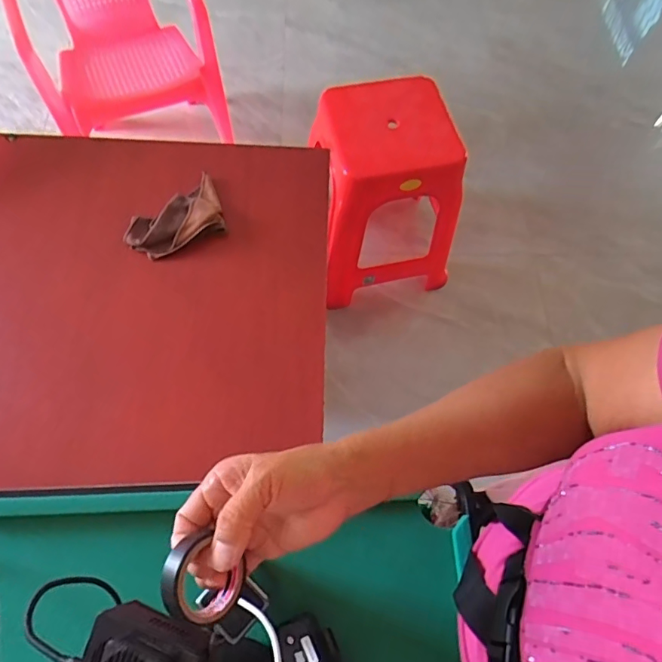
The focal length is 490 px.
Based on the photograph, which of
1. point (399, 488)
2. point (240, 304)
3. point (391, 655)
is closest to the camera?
point (399, 488)

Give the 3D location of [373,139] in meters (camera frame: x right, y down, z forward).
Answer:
(0.094, -0.425, 1.090)

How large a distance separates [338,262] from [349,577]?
2.784ft

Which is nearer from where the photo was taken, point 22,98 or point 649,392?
point 649,392

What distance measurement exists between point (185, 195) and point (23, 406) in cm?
44.5

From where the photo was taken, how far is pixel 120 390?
30.98 inches

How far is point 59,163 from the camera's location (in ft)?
3.03

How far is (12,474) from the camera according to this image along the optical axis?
73.7cm

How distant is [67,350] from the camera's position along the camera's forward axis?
0.78 meters

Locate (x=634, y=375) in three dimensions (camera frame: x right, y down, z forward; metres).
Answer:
(0.186, 0.027, 0.302)

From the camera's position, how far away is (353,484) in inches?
12.76

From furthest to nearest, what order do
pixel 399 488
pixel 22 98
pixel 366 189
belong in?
pixel 22 98 > pixel 366 189 > pixel 399 488

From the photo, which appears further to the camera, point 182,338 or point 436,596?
point 182,338

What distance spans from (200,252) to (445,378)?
2.860 ft

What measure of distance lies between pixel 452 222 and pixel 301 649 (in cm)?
101.2

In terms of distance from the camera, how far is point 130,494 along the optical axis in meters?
0.58

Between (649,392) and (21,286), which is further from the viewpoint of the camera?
(21,286)

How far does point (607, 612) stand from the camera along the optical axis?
0.799 feet

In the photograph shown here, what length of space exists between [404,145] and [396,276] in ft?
1.35

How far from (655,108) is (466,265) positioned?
1.38m

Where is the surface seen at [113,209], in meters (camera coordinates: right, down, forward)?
(-0.395, -0.220, 0.893)

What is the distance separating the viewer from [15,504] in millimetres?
572

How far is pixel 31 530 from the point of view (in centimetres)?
57.9
